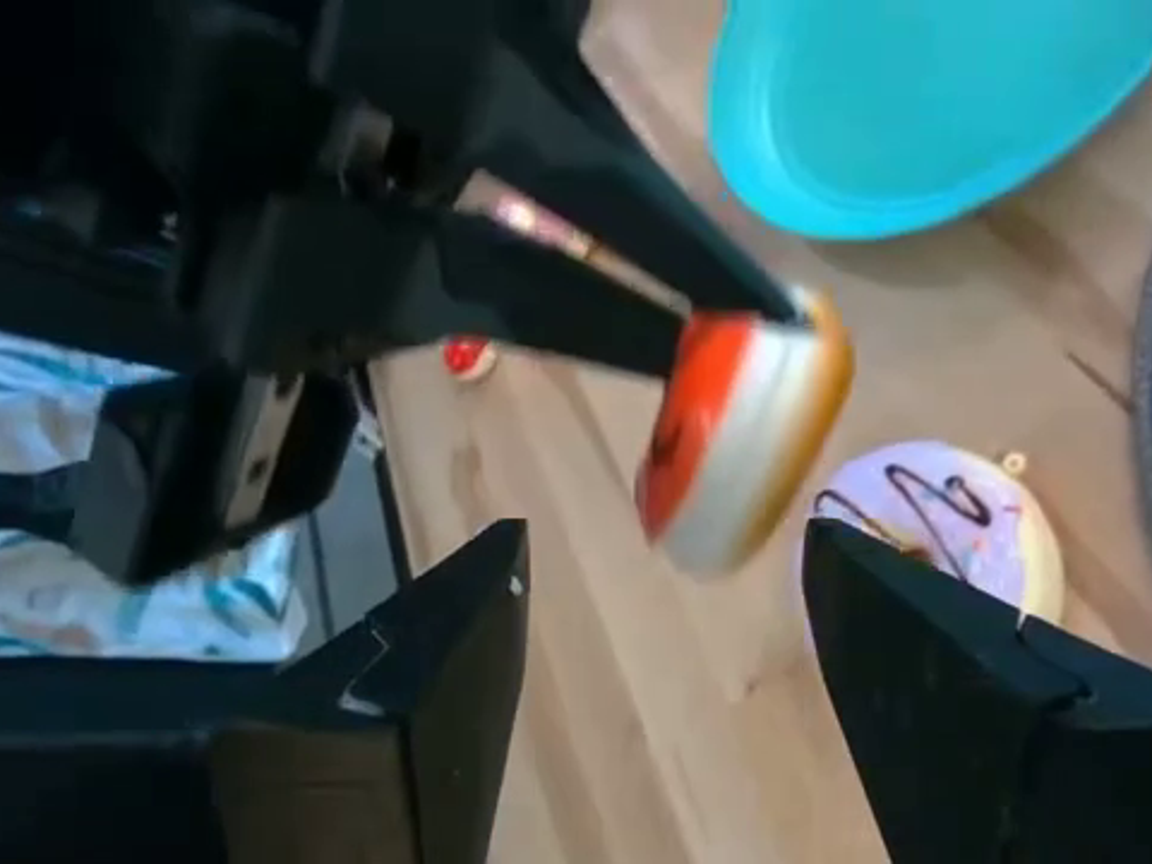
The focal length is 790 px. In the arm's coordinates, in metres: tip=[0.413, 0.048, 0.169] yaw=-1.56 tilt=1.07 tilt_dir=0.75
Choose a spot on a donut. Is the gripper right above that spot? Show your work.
Donut: pixel (742, 445)
Going straight down, the gripper lands at: (709, 569)
Error right in the picture ≈ 0.012 m
Error up in the picture ≈ 0.014 m
Picture right, in the arm's axes = (cos(yaw), sin(yaw)) = (cos(-1.56), sin(-1.56)) = (0.011, -1.000)
Picture up, in the arm's axes = (-sin(yaw), cos(yaw)) = (1.000, 0.011)
Move = error right * picture right + error up * picture up = 0.012 * (0.011, -1.000) + 0.014 * (1.000, 0.011) = (0.014, -0.012) m
Goal = tip + move = (0.413, 0.048) + (0.014, -0.012) = (0.427, 0.036) m
Distance to move = sqrt(0.014^2 + (-0.012)^2) = 0.018 m
Lined up (within 0.02 m)? 0.018 < 0.02, so yes
